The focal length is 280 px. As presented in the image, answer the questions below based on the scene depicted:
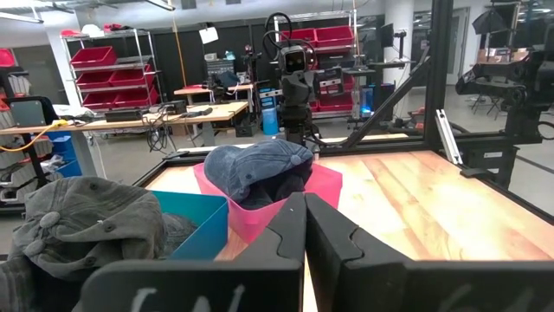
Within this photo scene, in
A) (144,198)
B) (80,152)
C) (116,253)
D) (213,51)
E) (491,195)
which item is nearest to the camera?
(116,253)

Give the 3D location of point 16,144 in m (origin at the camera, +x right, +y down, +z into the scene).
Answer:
(-2.195, -0.118, 2.310)

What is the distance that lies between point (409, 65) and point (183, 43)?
3.68 metres

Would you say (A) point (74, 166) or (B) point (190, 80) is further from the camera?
(B) point (190, 80)

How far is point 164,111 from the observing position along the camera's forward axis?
221.5 cm

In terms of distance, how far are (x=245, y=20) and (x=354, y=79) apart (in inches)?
85.02

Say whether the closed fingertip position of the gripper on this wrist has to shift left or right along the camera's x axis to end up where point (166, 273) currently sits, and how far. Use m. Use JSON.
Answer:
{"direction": "left", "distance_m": 0.024}

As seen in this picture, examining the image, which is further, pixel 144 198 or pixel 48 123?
pixel 48 123

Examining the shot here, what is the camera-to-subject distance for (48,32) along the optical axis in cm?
455.2

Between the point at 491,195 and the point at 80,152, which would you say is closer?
the point at 491,195

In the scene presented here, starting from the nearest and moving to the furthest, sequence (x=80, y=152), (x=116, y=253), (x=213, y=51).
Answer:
(x=116, y=253) < (x=80, y=152) < (x=213, y=51)

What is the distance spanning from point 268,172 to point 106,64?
17.225 ft

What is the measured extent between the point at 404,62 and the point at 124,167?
3.88 meters

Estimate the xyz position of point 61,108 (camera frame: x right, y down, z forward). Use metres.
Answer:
(-1.898, -0.434, 2.418)

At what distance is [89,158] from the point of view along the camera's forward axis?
101.42 inches

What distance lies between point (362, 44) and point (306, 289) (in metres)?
4.81

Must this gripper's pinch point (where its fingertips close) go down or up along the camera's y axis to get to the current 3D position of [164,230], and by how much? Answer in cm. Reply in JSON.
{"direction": "down", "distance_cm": 6.1}

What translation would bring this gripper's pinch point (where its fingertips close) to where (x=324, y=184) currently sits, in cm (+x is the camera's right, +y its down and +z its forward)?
(6.4, 2.3, 35.7)

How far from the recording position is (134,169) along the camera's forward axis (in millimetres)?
3312

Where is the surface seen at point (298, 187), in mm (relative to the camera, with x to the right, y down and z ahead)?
(31, 47, 457)

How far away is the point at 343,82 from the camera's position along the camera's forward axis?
599 millimetres

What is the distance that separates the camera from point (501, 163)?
0.74 m

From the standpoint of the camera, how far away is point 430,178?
59.3 cm

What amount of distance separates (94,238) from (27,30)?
6.14 metres

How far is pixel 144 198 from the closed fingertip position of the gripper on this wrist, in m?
0.26

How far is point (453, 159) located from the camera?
2.157 feet

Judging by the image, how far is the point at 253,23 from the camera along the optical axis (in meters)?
4.84
